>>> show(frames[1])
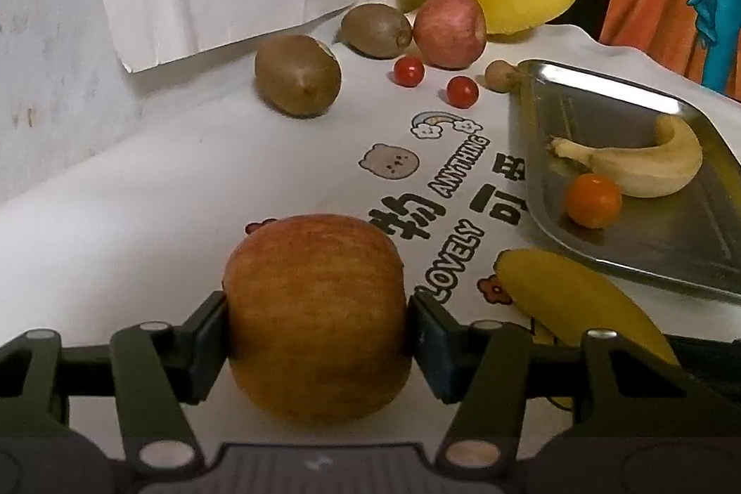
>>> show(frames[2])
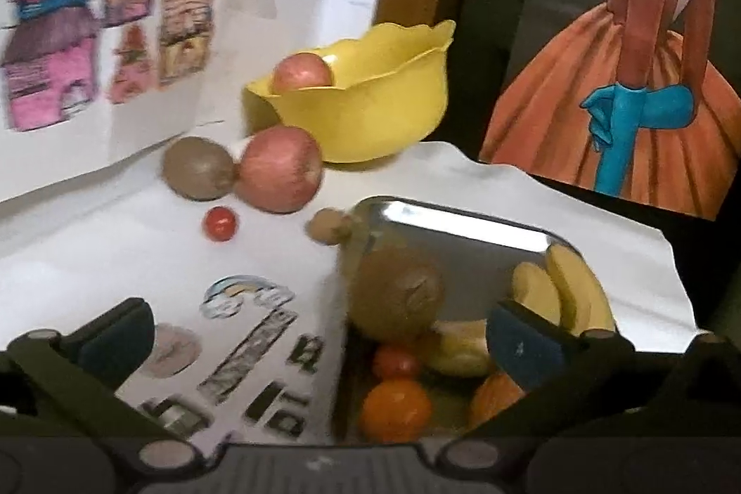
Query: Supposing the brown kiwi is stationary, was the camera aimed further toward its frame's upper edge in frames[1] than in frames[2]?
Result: no
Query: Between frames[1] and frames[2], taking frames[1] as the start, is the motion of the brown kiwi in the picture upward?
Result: no
